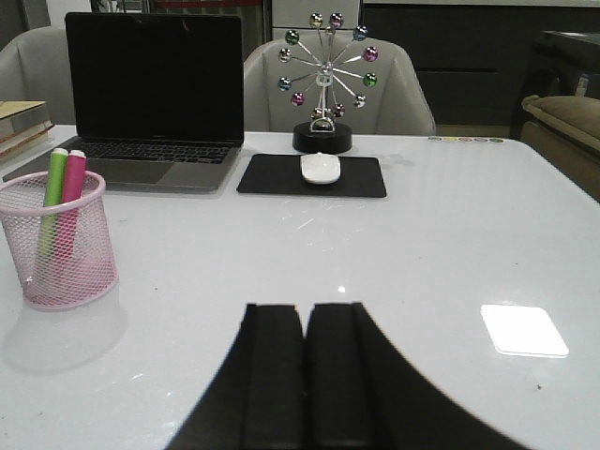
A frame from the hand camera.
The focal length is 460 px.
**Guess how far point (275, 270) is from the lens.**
0.464m

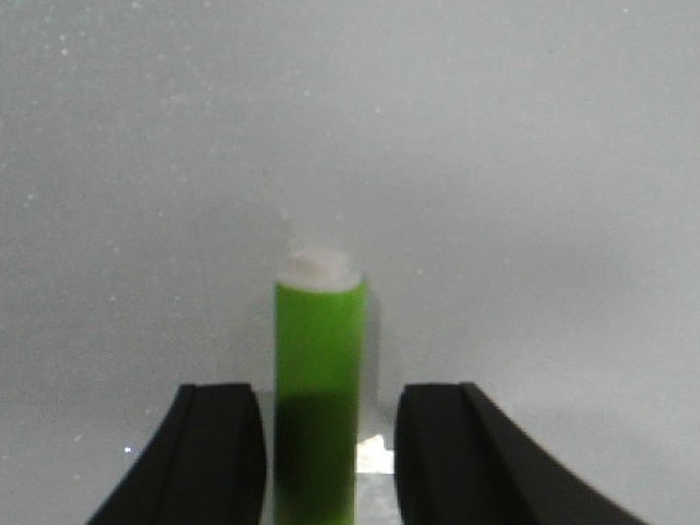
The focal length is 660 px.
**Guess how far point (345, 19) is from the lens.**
0.116m

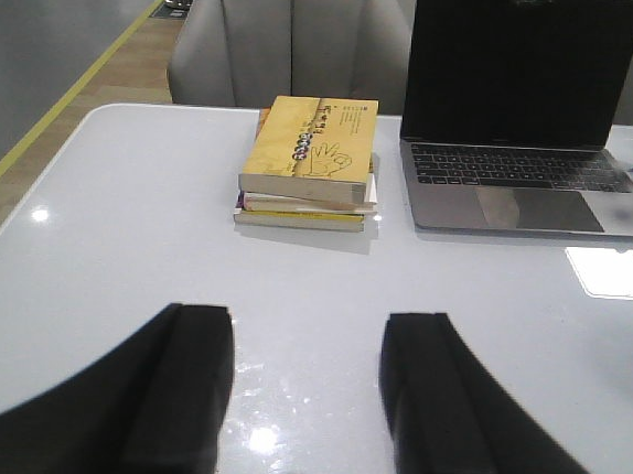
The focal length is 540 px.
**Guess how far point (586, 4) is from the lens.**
0.699m

